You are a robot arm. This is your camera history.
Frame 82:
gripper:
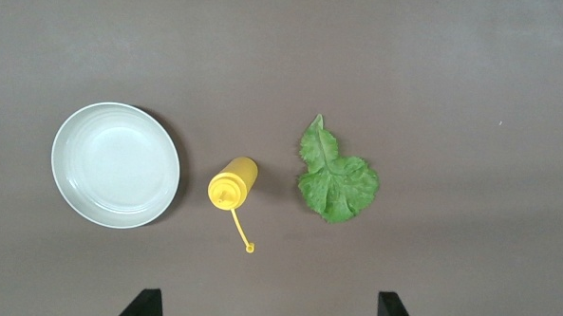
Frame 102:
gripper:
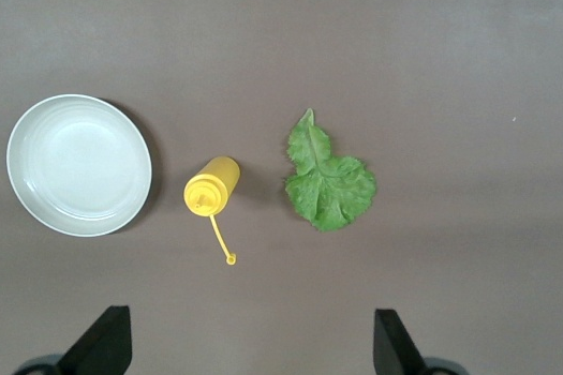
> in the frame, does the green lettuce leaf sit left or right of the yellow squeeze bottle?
right
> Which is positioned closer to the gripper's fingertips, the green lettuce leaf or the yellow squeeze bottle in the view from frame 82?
the yellow squeeze bottle
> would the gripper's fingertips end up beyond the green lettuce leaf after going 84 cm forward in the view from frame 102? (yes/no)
yes
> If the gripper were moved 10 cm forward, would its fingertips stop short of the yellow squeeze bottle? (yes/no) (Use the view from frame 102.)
yes
